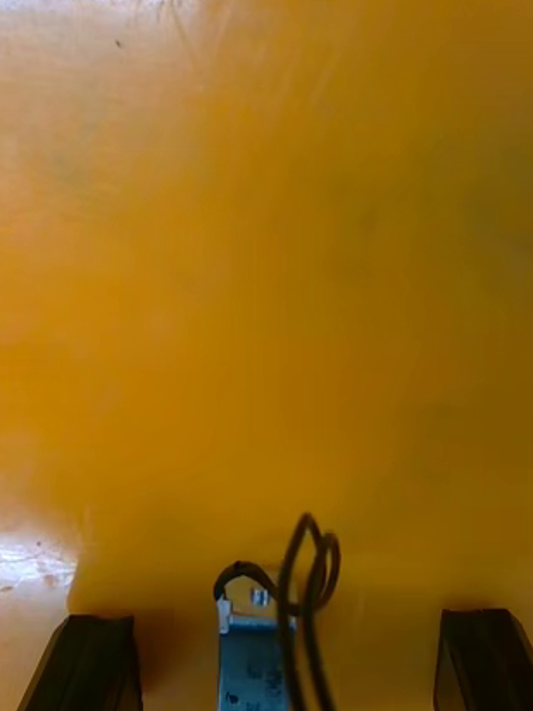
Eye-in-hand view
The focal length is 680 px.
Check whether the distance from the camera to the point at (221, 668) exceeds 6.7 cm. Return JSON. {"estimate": true}
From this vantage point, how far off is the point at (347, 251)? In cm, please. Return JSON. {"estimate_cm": 8.2}
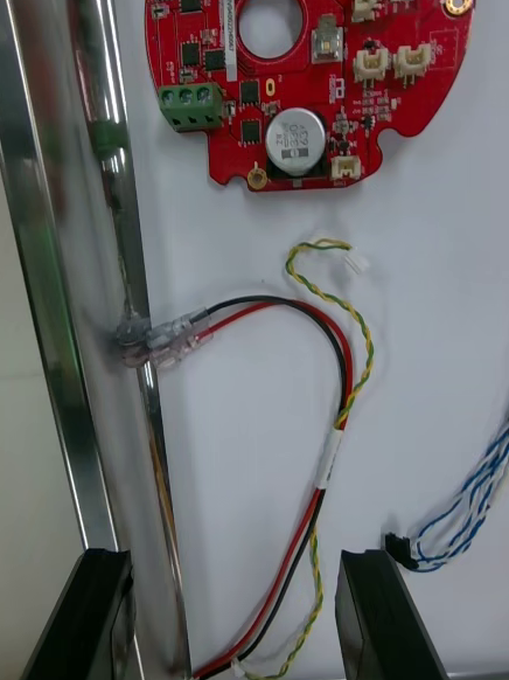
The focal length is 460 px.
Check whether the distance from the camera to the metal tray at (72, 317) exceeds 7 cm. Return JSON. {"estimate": true}
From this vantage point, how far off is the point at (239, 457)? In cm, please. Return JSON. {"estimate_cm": 16.8}
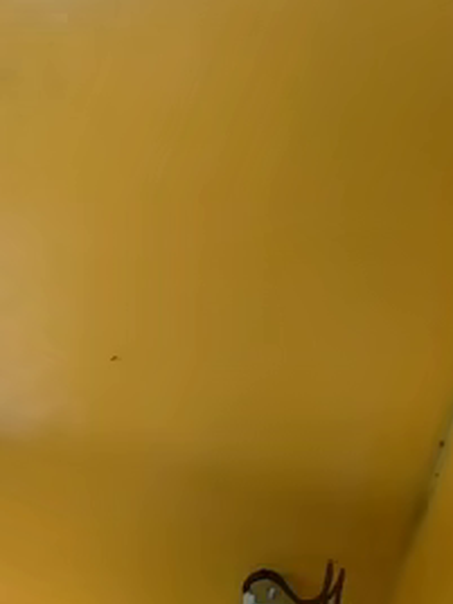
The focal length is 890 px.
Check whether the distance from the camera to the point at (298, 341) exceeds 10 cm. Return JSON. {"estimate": true}
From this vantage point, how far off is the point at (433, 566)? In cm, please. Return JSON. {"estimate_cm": 16.7}
